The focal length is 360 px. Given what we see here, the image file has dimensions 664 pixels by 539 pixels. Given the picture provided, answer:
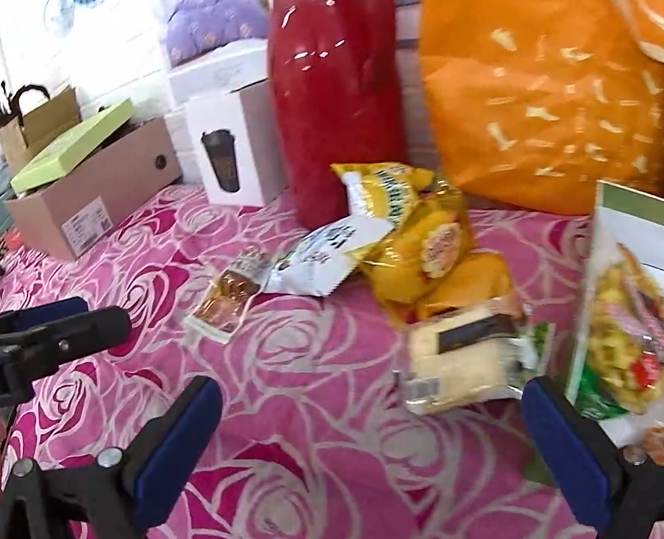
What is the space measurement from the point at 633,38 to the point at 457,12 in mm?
154

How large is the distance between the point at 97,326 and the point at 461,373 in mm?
185

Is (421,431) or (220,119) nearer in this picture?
(421,431)

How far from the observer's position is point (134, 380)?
0.255 meters

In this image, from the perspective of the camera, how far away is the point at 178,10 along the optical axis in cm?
37.3

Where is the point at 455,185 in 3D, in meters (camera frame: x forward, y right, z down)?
(0.294, 0.107, -0.074)

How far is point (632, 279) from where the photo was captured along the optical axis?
15.3 cm

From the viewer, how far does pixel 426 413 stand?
0.196m

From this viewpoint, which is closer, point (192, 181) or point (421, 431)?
point (421, 431)

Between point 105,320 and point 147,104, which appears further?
point 147,104

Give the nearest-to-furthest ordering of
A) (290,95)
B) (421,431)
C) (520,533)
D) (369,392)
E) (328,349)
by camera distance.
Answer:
(520,533), (421,431), (369,392), (328,349), (290,95)

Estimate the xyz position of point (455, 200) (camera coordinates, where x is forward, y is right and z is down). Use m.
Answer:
(0.241, 0.087, -0.050)

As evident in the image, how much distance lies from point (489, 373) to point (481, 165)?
18.2 centimetres

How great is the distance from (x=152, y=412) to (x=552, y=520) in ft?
0.884

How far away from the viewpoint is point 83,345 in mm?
128

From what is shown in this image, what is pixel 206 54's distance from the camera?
16.39 inches

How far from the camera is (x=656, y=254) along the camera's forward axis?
0.671 ft

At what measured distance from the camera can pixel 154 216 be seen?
46.7cm

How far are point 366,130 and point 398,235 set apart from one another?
0.119 meters

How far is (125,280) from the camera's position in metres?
0.361

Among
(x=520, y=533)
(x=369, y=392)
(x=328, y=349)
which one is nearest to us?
(x=520, y=533)

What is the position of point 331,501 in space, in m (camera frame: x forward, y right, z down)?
(0.166, -0.004, 0.126)

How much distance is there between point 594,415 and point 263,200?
0.390 m
